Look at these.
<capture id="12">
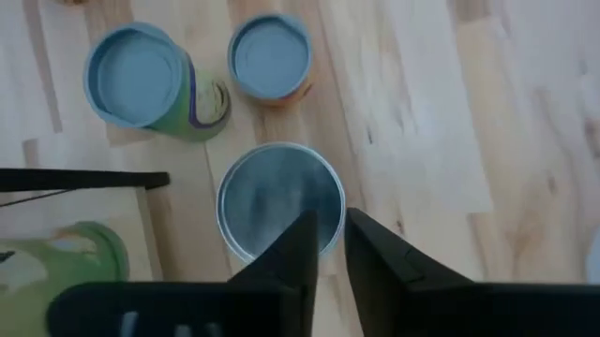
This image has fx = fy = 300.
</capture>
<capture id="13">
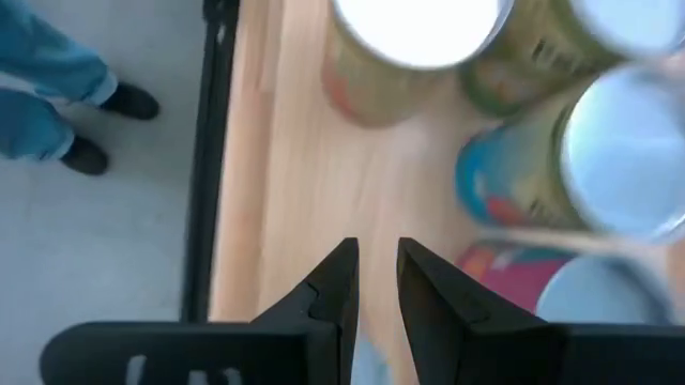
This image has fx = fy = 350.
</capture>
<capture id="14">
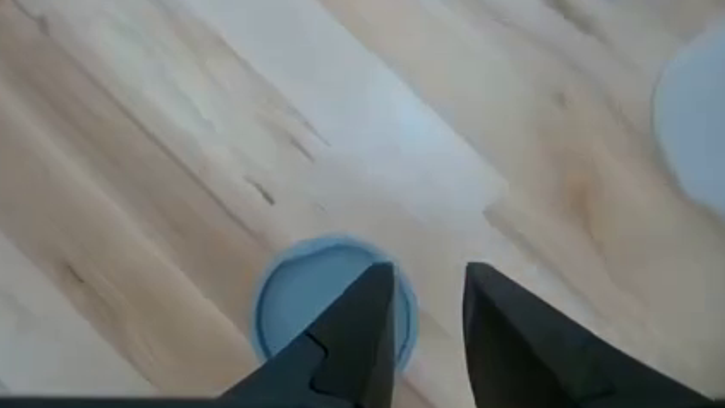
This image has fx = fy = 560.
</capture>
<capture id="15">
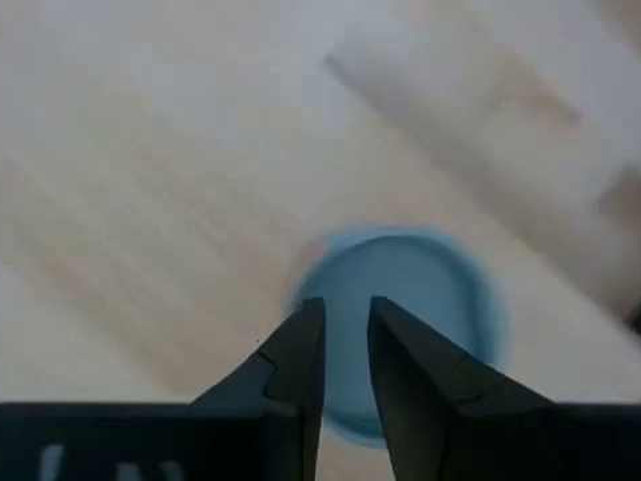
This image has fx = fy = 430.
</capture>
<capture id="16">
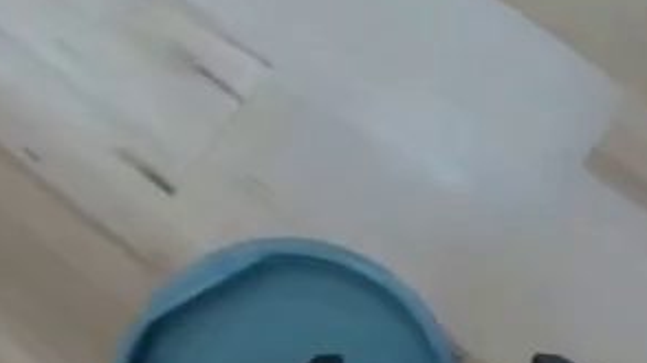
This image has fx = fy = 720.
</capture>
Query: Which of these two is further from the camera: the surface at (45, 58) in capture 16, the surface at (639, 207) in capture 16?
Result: I'd go with the surface at (45, 58) in capture 16.
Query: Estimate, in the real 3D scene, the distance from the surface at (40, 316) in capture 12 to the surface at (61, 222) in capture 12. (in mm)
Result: Best guess: 95 millimeters.
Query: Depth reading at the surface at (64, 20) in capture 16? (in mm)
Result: I'd say 183 millimeters.
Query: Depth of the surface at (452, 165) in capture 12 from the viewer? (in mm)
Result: Maybe 240 millimeters.
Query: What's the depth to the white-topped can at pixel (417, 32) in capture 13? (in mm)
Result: About 124 millimeters.
